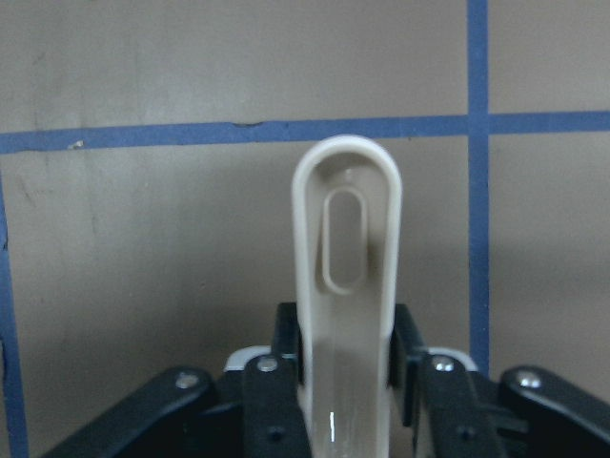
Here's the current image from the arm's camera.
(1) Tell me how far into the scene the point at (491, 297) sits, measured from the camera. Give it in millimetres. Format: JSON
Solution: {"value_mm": 223}
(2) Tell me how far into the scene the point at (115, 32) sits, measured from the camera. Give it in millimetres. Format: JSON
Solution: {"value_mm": 213}
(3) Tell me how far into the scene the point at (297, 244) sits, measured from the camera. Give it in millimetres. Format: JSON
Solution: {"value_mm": 140}
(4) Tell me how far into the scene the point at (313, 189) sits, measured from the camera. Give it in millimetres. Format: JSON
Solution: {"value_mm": 140}
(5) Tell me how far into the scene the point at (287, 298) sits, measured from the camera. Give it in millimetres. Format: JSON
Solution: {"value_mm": 224}
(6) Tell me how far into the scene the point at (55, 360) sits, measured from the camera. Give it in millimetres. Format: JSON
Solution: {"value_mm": 227}
